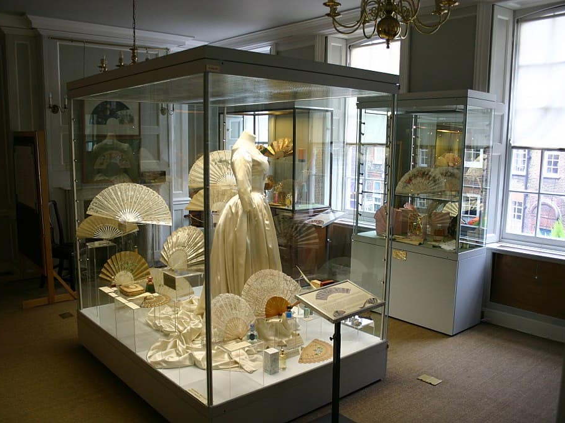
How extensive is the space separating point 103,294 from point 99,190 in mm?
876

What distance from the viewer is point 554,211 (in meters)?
4.99

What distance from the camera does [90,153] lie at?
4.22 meters

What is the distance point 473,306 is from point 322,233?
76.3 inches

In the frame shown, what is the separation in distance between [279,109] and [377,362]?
207 centimetres

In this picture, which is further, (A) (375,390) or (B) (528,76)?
(B) (528,76)

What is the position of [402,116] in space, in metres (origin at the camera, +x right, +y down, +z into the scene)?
(1.25, -0.99, 5.25)

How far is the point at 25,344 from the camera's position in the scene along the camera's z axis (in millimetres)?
4592

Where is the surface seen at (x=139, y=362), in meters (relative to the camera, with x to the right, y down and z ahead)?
(-0.99, 1.06, 3.49)

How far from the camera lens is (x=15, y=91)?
6.49m

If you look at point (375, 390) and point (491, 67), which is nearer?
point (375, 390)

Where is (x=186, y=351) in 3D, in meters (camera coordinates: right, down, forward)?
(-0.64, 0.93, 3.33)

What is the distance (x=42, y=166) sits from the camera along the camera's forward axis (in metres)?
5.42

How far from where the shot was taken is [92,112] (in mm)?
4200

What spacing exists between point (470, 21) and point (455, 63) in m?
0.42

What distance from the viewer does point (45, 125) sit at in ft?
21.8

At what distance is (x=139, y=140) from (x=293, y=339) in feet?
6.47

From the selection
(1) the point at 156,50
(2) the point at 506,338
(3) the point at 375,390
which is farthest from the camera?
(1) the point at 156,50

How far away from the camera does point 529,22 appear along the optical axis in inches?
199

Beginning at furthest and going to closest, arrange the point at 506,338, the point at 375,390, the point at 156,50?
the point at 156,50, the point at 506,338, the point at 375,390

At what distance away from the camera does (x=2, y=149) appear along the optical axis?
689 centimetres

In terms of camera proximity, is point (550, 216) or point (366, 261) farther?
point (550, 216)

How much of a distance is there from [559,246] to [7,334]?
5446 millimetres
